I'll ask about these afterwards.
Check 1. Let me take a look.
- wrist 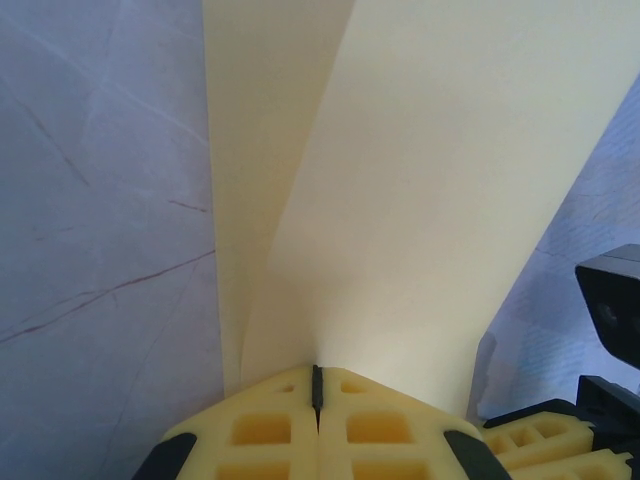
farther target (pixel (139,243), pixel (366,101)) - pixel (366,101)
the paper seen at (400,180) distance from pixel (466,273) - 51 mm
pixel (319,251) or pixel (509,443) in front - pixel (319,251)
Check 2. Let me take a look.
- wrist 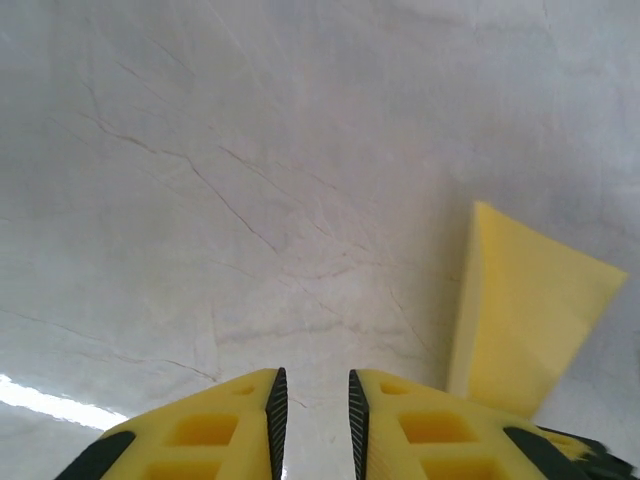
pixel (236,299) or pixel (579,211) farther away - pixel (579,211)
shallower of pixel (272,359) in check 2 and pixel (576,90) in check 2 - pixel (272,359) in check 2
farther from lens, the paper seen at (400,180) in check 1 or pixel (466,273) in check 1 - pixel (466,273) in check 1
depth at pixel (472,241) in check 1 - 128 mm
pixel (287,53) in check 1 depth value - 70 mm
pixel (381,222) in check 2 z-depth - 218 mm
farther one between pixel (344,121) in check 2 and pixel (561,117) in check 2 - pixel (561,117) in check 2
